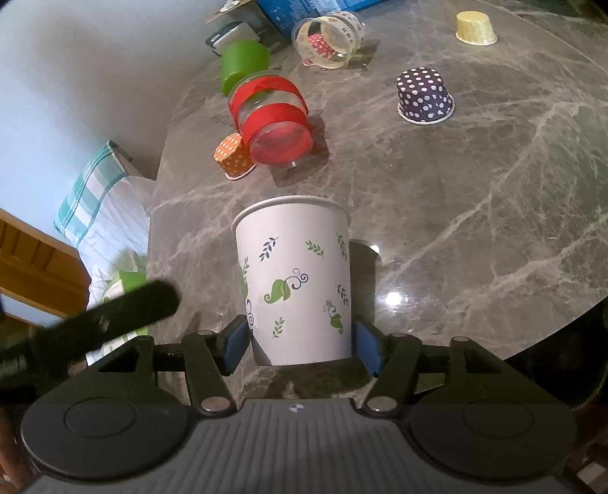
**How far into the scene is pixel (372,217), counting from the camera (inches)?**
7.3 inches or so.

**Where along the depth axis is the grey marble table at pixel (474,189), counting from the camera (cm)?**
It's 15.4 centimeters away.

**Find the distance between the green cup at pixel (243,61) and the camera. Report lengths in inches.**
Approximately 11.7 inches.

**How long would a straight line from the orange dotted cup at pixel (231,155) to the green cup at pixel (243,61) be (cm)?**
I'd say 15.8 centimeters.

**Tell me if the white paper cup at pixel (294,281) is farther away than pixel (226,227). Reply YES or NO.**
NO

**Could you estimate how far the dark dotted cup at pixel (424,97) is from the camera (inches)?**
I'd estimate 6.7 inches.

